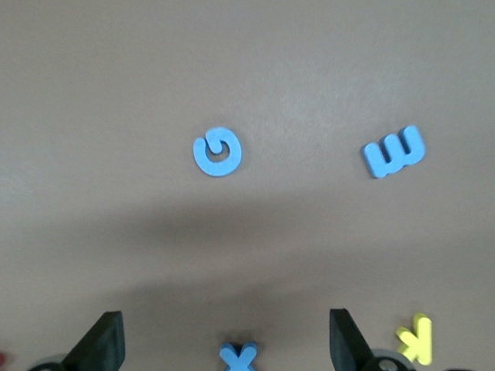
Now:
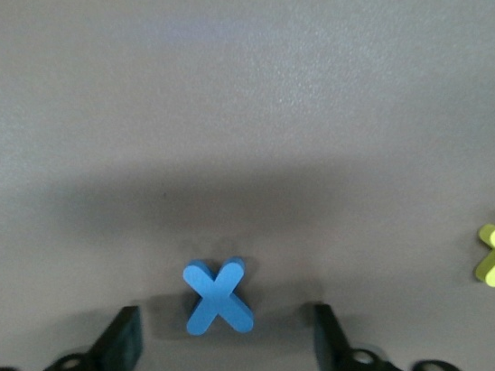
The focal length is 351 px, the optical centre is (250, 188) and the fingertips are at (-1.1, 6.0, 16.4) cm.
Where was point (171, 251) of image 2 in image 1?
[211, 337]
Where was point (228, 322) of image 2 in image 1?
out of view
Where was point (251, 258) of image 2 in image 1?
[260, 343]
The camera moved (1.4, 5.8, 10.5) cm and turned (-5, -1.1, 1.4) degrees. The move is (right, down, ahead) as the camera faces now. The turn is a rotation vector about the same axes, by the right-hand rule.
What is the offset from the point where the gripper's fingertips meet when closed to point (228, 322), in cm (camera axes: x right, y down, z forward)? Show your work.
Match in image 1: out of view, so can't triangulate
Depth by eye ~ 14.3 cm
Right of the camera = (x - centre x) * depth / focal length = (228 - 250) * 14.3 / 351 = -0.9 cm
Down from the camera = (y - centre y) * depth / focal length = (322 - 188) * 14.3 / 351 = 5.5 cm
Offset = (right, down, depth) - fingertips = (-0.9, 5.5, 14.3) - (-1.1, 6.0, 16.4) = (0.2, -0.5, -2.1) cm
Would closing now pinch that exact spot? yes
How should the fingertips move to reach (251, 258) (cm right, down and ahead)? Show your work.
Match in image 1: (260, 343)
Lens distortion: too large to triangulate
Depth by eye ~ 14.9 cm
Right of the camera = (x - centre x) * depth / focal length = (251 - 250) * 14.9 / 351 = 0.0 cm
Down from the camera = (y - centre y) * depth / focal length = (258 - 188) * 14.9 / 351 = 3.0 cm
Offset = (right, down, depth) - fingertips = (0.0, 3.0, 14.9) - (-1.1, 6.0, 16.4) = (1.1, -3.0, -1.5) cm
Would closing now pinch that exact spot? no
